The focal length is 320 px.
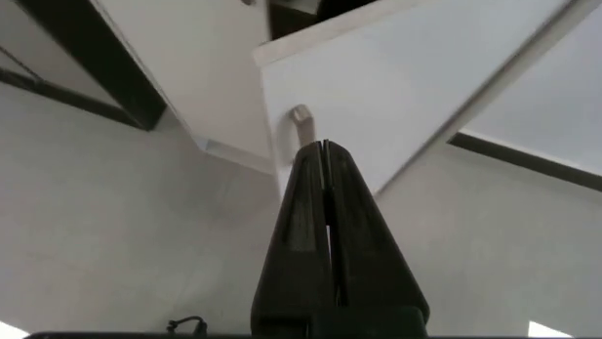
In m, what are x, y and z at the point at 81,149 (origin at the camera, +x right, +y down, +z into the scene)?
(-0.713, -0.064, 1.021)

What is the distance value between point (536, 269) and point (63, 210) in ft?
4.505

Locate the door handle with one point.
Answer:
(301, 118)

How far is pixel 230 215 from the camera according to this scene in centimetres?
94.5

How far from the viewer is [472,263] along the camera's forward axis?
868 mm

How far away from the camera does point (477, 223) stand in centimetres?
90.2

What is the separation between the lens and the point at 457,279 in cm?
85.5

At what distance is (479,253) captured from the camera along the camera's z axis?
0.876 meters

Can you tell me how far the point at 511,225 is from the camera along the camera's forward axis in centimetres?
89.8

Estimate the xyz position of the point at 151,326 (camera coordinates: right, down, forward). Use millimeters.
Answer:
(-414, 435, 874)

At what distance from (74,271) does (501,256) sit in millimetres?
1212

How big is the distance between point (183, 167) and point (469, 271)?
88.2cm

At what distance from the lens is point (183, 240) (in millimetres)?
928

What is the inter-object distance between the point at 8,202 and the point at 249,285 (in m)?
0.802

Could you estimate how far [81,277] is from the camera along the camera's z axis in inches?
35.93
